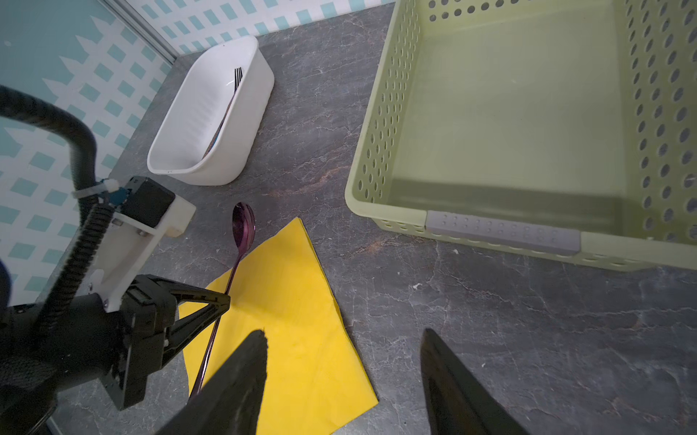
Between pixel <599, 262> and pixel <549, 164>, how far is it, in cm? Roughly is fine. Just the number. 9
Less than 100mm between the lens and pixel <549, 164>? no
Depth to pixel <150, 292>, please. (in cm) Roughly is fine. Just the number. 19
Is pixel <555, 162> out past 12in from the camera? no
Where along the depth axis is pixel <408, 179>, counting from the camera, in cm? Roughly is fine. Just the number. 27
